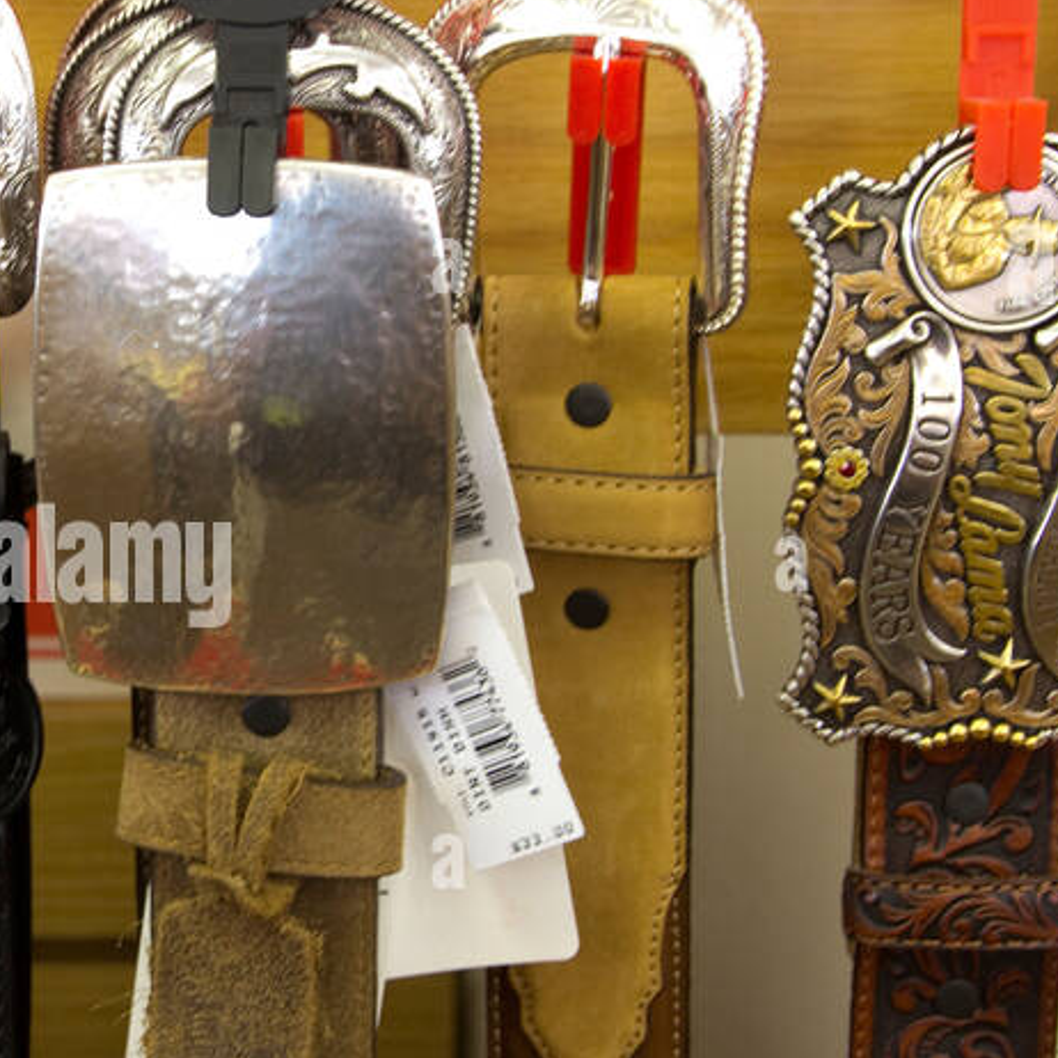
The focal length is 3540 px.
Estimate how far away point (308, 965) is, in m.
0.64
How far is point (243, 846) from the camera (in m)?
0.63
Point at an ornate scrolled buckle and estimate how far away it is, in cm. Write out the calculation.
Pixel: (988, 452)
Edge pixels: (962, 738), (1052, 136)
Span in the image = √((1052 − 962)² + (738 − 136)²) = 609 px
True span ≈ 10.8 cm
Distance from the camera = focal length × true span ÷ span in the image = 3540 × 10.8 ÷ 609 = 62.8 cm
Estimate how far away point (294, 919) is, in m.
0.64
